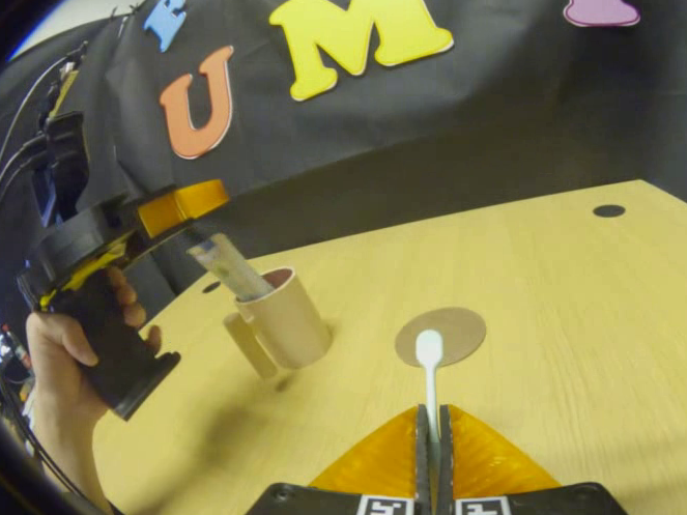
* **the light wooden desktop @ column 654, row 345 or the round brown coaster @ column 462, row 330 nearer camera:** the light wooden desktop
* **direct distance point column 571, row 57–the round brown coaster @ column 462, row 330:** 21.1 inches
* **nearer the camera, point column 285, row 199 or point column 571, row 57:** point column 571, row 57
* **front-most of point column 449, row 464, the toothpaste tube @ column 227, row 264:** point column 449, row 464
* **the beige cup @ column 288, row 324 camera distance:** 12.9 inches
